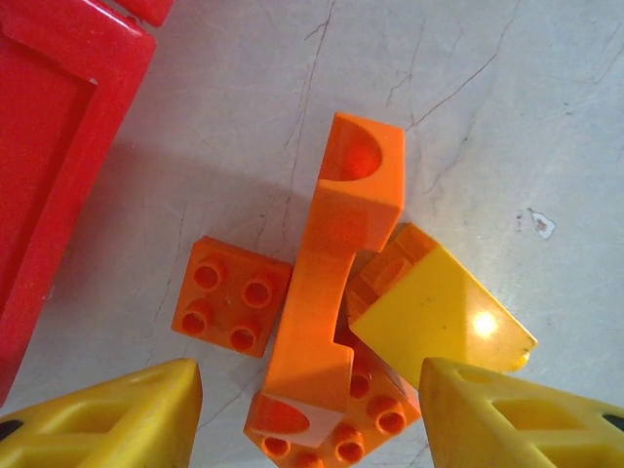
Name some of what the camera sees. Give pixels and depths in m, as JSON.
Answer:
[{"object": "yellow brick", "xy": [439, 312], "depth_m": 0.097}, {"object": "orange arch brick", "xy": [331, 283], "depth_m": 0.091}]

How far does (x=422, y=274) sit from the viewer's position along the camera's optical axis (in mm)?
95

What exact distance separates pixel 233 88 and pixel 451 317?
0.091 metres

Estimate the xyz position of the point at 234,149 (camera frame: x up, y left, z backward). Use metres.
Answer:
(0.027, 0.023, -0.121)

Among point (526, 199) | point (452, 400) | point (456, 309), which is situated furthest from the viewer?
point (526, 199)

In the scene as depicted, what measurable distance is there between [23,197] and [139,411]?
0.060 meters

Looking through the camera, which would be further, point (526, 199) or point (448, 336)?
point (526, 199)

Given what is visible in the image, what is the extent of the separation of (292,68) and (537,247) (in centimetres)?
9.7

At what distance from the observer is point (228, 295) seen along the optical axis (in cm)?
12.1

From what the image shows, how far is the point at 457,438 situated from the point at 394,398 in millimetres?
43

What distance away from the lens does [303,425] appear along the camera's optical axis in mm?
96

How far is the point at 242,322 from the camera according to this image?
120mm

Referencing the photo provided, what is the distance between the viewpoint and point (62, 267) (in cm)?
13.1

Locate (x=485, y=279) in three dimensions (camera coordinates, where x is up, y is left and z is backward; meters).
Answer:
(-0.015, -0.059, -0.127)

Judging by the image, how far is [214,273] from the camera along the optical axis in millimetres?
119

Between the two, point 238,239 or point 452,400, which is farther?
point 238,239

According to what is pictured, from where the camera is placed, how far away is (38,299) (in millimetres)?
106

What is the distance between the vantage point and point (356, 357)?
11.2cm
